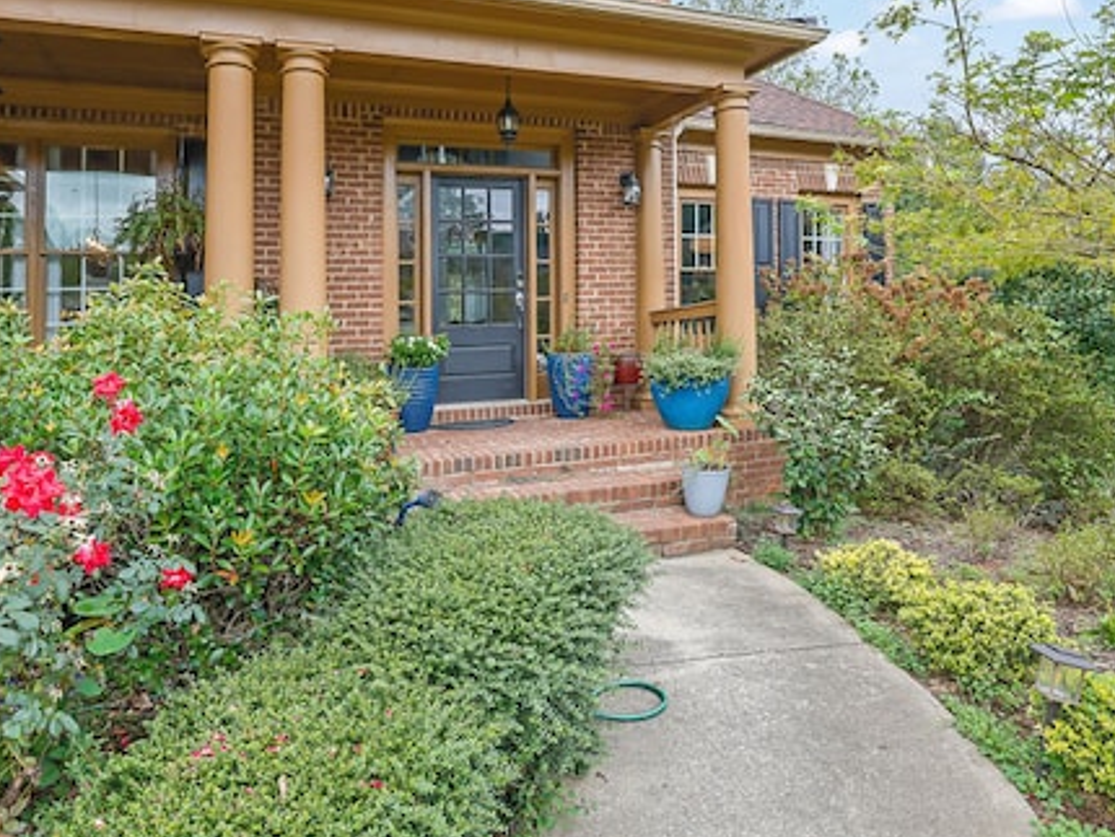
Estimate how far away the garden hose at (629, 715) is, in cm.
302.9
